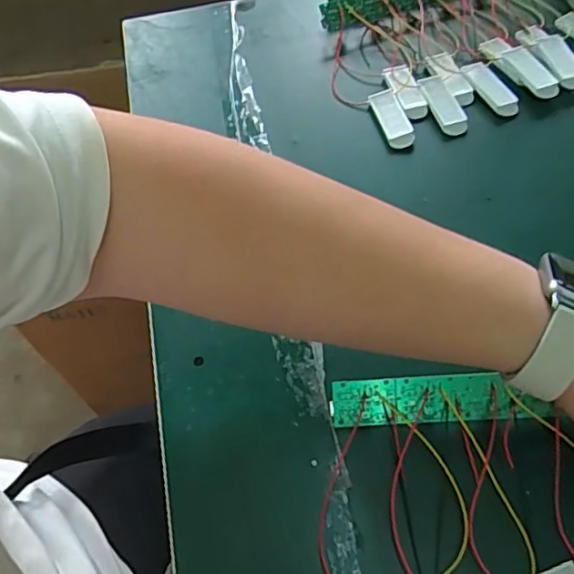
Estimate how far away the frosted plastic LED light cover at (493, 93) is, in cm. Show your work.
Edges: (467, 64), (515, 115)
Actual size ≈ 5.5 cm
Size in the image = sqrt((515 - 467)^2 + (115 - 64)^2) = 70 px
Focal length ≈ 590 px
Depth = focal length * actual size / size in the image = 590 * 5.5 / 70 = 46.4 cm
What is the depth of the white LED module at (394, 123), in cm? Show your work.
Edges: (378, 92), (406, 149)
Actual size ≈ 4.9 cm
Size in the image = sqrt((406 - 378)^2 + (149 - 92)^2) = 64 px
Depth = focal length * actual size / size in the image = 590 * 4.9 / 64 = 45.2 cm
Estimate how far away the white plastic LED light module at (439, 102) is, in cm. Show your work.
Edges: (428, 77), (461, 135)
Actual size ≈ 5.2 cm
Size in the image = sqrt((461 - 428)^2 + (135 - 77)^2) = 67 px
Depth = focal length * actual size / size in the image = 590 * 5.2 / 67 = 45.8 cm
